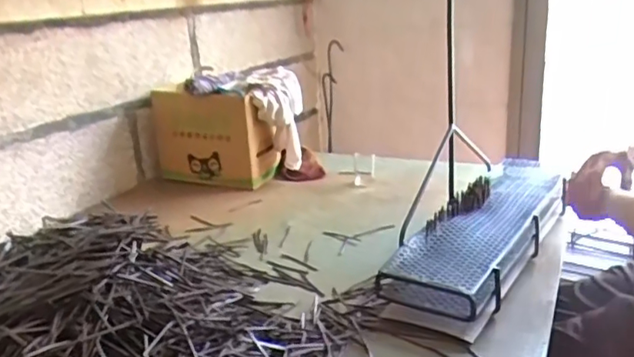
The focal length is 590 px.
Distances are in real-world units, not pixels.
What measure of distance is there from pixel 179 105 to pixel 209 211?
0.321m

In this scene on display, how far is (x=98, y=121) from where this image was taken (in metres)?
1.475

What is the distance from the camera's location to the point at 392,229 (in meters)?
1.214

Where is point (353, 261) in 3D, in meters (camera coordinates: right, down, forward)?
(0.066, 0.150, 1.053)

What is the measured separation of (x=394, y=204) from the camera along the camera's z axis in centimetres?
134.3

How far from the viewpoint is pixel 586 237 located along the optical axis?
2.340 metres

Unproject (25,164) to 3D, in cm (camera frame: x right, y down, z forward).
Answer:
(-64.9, -3.2, 130.5)

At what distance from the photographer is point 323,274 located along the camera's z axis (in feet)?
3.381

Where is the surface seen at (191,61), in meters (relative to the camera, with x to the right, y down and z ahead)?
(-0.388, -0.360, 1.808)

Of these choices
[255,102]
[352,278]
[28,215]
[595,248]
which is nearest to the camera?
[352,278]

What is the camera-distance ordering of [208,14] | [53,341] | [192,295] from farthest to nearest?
[208,14] → [192,295] → [53,341]

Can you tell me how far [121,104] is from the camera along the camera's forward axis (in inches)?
61.13

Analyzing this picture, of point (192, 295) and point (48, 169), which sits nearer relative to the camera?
point (192, 295)

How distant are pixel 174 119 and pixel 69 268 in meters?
0.928

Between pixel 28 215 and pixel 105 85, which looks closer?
pixel 28 215

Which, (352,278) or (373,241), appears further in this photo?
(373,241)

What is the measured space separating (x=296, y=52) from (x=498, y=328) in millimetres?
2097

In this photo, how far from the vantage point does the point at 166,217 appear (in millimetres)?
1359

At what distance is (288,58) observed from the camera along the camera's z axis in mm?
2831

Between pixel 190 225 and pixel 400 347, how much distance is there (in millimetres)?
666

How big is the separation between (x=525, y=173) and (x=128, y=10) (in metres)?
1.085

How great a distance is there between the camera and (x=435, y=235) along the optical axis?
958 millimetres

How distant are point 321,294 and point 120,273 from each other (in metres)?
0.367
